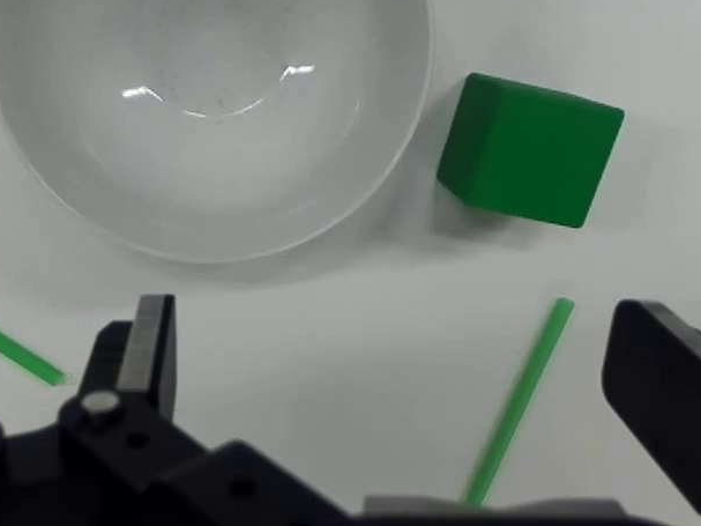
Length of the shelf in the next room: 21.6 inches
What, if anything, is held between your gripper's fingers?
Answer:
Nothing appears to be held
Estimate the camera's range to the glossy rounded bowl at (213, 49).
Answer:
341 mm
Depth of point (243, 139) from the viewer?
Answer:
350 mm
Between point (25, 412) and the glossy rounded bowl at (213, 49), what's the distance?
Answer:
196 mm
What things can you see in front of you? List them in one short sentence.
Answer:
I can see a white bowl, a green cube, two thin green sticks and parts of a black gripper on a white surface.
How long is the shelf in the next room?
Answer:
The shelf in the next room is 21.6 inches long.
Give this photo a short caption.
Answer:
Bowl, cube and sticks below a gripper
